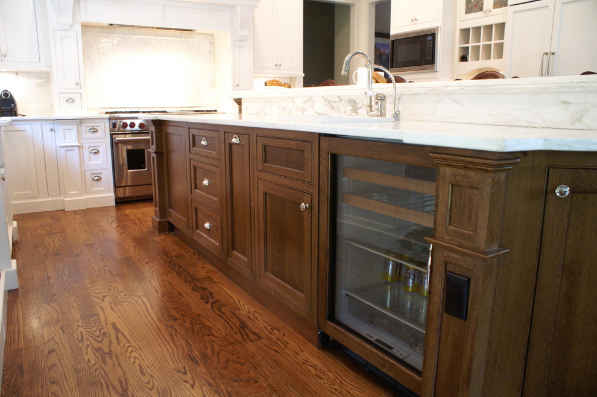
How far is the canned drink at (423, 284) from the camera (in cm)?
150.1
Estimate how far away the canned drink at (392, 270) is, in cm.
160.6
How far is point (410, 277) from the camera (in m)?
1.545
